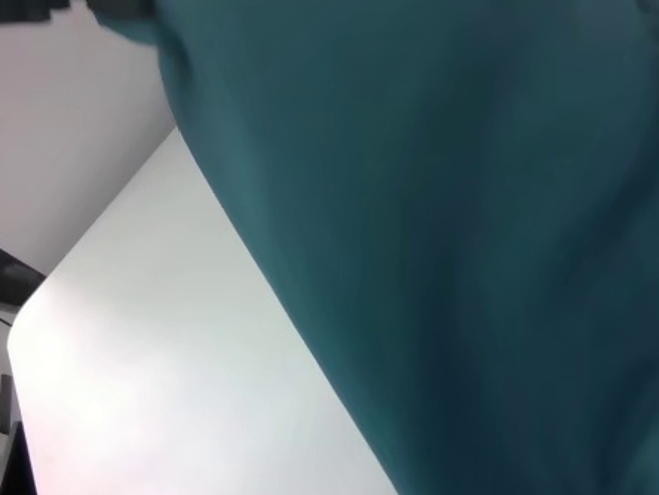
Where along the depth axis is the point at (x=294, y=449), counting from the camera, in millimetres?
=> 384 millimetres
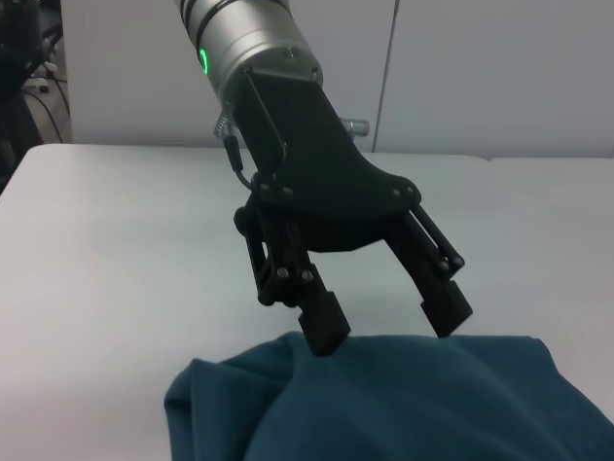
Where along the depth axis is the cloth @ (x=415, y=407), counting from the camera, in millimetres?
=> 343 millimetres
